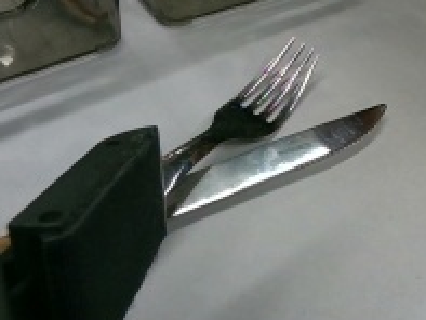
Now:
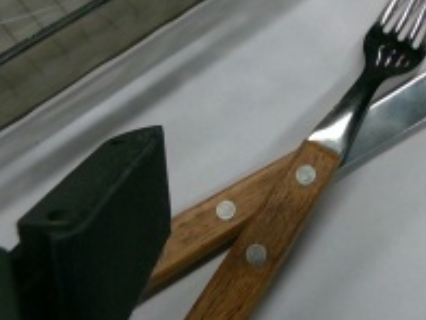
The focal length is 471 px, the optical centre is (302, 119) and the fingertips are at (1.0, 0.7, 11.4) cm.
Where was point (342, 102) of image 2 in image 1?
[175, 161]
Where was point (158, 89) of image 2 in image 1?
out of view
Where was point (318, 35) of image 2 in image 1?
[177, 103]
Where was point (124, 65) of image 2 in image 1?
out of view
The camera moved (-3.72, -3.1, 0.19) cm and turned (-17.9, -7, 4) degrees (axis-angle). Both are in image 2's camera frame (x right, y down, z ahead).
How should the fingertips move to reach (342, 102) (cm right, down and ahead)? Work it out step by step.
In image 1: (175, 161)
Lens distortion: small
Without the rotation = (175, 161) rotated by (17.9, 7, -4) degrees = (232, 20)
Shift in x = 232 - 342 = -110 px
Pixels from centre = 232 - 302 = -70 px
Depth = (focal length * move right - pixels from centre * move ahead) / shift = (471 * (-3.72) - (-70) * 0.19) / (-110) = (-1752.12 - (-13.3)) / (-110) = -1738.82 / (-110) = 15.8 cm
Right of the camera = (x - centre x) * depth / focal length = (342 - 302) * 15.8 / 471 = 1.3 cm
Down from the camera = (y - centre y) * depth / focal length = (102 - 119) * 15.8 / 471 = -0.6 cm
Offset = (right, down, depth) - fingertips = (1.3, -0.6, 15.8) - (1.0, 0.7, 11.4) = (0.3, -1.3, 4.4) cm
Between the fingers? no
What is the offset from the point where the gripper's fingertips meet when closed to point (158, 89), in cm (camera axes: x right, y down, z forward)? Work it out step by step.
In image 1: out of view, so can't triangulate
Depth: about 17.1 cm
Right of the camera = (x - centre x) * depth / focal length = (158 - 302) * 17.1 / 471 = -5.2 cm
Down from the camera = (y - centre y) * depth / focal length = (89 - 119) * 17.1 / 471 = -1.1 cm
Offset = (right, down, depth) - fingertips = (-5.2, -1.1, 17.1) - (1.0, 0.7, 11.4) = (-6.2, -1.8, 5.7) cm
Between the fingers? no
